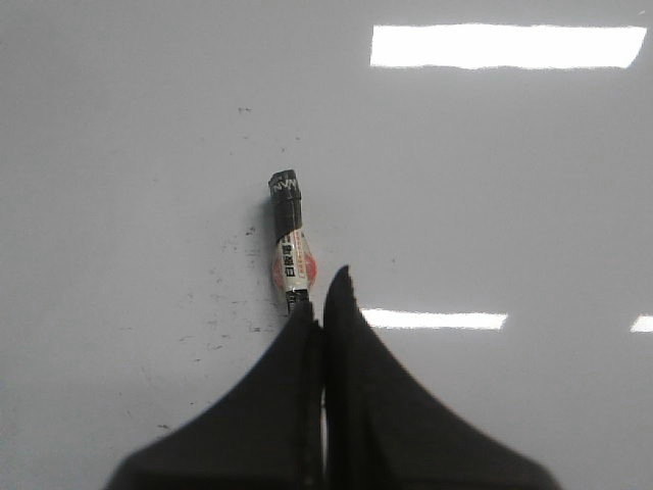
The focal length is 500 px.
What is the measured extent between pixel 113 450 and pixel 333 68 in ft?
0.984

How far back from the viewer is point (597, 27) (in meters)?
0.398

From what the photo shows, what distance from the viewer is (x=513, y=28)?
394 mm

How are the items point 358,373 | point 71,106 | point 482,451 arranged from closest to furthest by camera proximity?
point 482,451 → point 358,373 → point 71,106

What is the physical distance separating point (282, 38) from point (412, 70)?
10.3cm

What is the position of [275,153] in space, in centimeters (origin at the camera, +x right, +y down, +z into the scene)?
(-3.7, -5.0, 36.4)

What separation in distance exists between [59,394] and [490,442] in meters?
0.327

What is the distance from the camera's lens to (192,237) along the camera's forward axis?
34.7cm

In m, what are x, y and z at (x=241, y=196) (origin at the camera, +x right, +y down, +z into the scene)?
(-0.061, -0.018, 0.355)

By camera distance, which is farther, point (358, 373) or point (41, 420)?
point (41, 420)

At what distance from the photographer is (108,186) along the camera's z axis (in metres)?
0.352

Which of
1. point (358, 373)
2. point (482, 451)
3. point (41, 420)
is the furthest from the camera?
point (41, 420)

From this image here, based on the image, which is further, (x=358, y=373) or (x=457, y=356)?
(x=457, y=356)

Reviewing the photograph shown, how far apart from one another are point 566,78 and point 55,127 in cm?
38.1

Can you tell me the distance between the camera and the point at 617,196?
0.367 m

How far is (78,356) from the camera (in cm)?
32.6

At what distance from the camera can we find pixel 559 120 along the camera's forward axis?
0.379 metres

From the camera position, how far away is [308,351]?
0.330 ft

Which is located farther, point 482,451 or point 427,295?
point 427,295

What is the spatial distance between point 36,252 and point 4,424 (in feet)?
0.357

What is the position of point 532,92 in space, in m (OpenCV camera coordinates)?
(0.156, -0.099, 0.383)

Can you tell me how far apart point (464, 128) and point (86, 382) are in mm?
314

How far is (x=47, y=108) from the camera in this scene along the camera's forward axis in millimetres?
362
